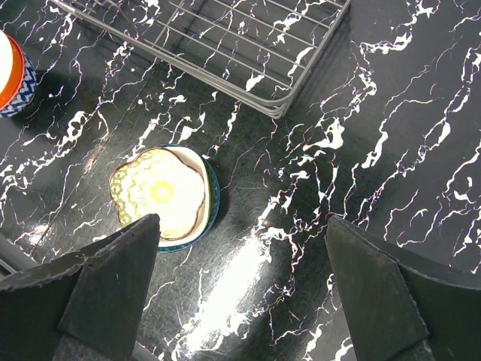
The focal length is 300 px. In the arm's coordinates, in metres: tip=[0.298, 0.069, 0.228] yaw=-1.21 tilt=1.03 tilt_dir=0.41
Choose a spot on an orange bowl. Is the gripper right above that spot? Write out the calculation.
Orange bowl: at (13, 83)
Going straight down, the gripper lands at: (259, 226)
Error right in the image ≈ -0.289 m
Error up in the image ≈ 0.173 m
Image right, in the arm's axes = (cos(yaw), sin(yaw)) = (cos(-1.21), sin(-1.21)) = (0.353, -0.936)
Image up, in the arm's axes = (-sin(yaw), cos(yaw)) = (0.936, 0.353)
Move = error right × image right + error up × image up = -0.289 × (0.353, -0.936) + 0.173 × (0.936, 0.353) = (0.060, 0.332) m
Target = tip + move = (0.298, 0.069) + (0.060, 0.332) = (0.358, 0.401) m
Length of the move = √(0.060² + 0.332²) = 0.337 m
Lined up (within 0.02 m)? 0.337 ≥ 0.02, so no
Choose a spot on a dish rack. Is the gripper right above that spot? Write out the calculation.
Dish rack: at (254, 49)
Going straight down, the gripper lands at: (259, 226)
Error right in the image ≈ -0.001 m
Error up in the image ≈ 0.232 m
Image right, in the arm's axes = (cos(yaw), sin(yaw)) = (cos(-1.21), sin(-1.21)) = (0.353, -0.936)
Image up, in the arm's axes = (-sin(yaw), cos(yaw)) = (0.936, 0.353)
Move = error right × image right + error up × image up = -0.001 × (0.353, -0.936) + 0.232 × (0.936, 0.353) = (0.217, 0.083) m
Target = tip + move = (0.298, 0.069) + (0.217, 0.083) = (0.515, 0.152) m
Length of the move = √(0.217² + 0.083²) = 0.232 m
Lined up (within 0.02 m)? 0.232 ≥ 0.02, so no
